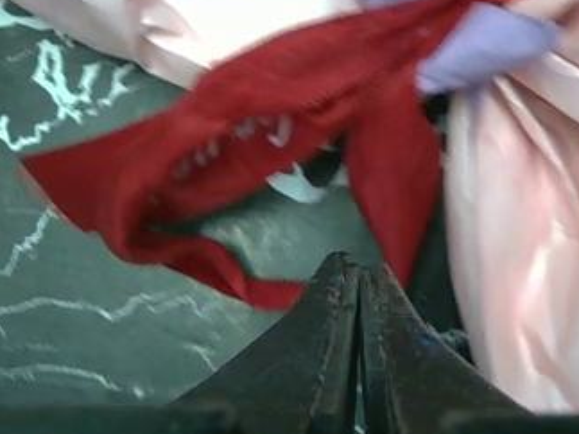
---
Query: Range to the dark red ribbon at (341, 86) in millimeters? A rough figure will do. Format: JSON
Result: {"answer_mm": 153}
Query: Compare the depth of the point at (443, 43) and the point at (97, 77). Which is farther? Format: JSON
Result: {"answer": "point at (97, 77)"}
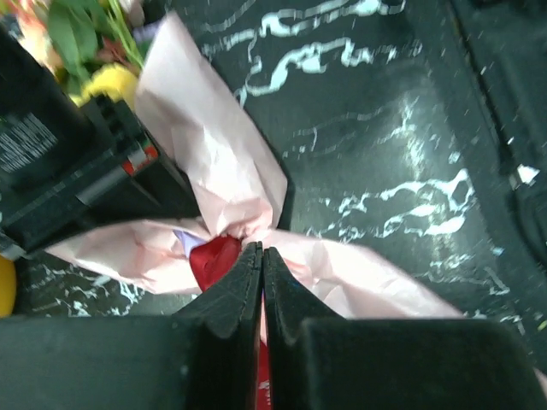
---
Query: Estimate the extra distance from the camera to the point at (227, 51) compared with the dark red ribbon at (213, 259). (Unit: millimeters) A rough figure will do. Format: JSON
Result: {"answer_mm": 81}
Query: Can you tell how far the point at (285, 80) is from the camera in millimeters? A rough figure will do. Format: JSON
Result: {"answer_mm": 293}
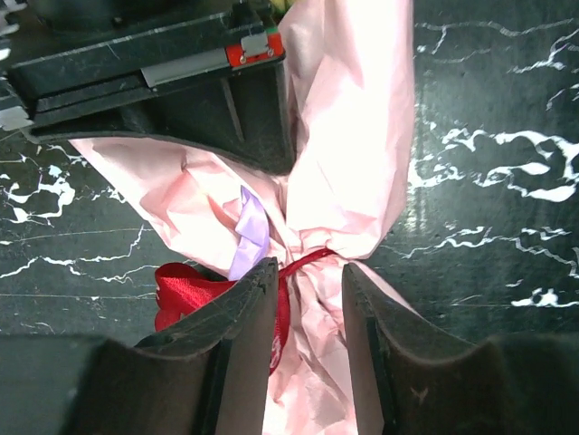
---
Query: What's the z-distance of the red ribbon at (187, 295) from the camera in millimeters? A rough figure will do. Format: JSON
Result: {"answer_mm": 183}
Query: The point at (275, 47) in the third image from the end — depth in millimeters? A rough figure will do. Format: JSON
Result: {"answer_mm": 150}
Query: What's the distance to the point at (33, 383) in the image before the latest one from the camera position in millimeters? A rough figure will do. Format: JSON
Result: {"answer_mm": 30}
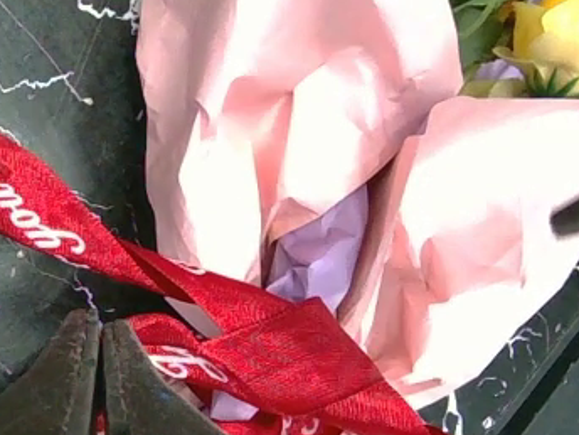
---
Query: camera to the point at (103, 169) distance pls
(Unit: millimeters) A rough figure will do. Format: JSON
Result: {"answer_mm": 210}
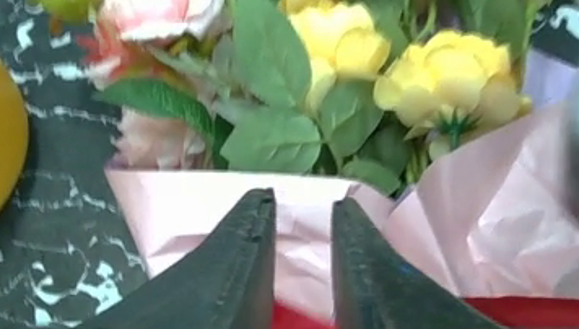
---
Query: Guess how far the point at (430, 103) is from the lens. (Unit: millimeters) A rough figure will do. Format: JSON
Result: {"answer_mm": 293}
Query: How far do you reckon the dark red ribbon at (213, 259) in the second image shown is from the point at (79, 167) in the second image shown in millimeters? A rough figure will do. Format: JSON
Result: {"answer_mm": 91}
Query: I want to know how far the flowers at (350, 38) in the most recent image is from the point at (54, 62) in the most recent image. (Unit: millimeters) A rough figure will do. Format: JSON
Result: {"answer_mm": 167}
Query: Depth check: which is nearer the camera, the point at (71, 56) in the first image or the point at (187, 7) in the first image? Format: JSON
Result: {"answer": "point at (187, 7) in the first image"}
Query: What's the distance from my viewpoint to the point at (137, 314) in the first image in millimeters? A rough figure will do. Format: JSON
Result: {"answer_mm": 204}
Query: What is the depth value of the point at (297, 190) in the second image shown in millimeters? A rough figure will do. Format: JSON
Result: {"answer_mm": 278}
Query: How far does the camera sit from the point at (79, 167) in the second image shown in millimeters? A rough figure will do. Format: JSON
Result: {"answer_mm": 188}
